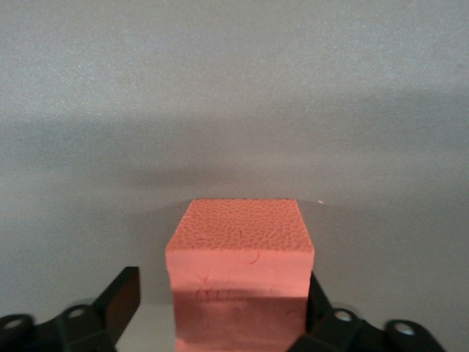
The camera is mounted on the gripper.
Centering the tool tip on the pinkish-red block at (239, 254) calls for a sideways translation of 1.2 cm right.
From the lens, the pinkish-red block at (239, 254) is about 10.4 cm away.
